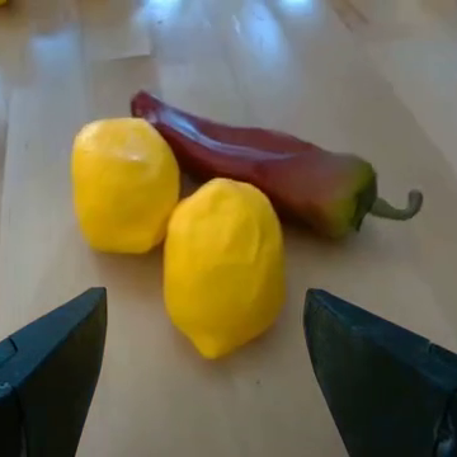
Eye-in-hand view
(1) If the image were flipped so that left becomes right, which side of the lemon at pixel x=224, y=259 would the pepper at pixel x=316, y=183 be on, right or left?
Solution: Left
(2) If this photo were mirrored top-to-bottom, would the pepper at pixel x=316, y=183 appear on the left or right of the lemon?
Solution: Right
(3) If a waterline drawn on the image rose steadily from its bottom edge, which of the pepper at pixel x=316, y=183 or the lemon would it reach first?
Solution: The lemon
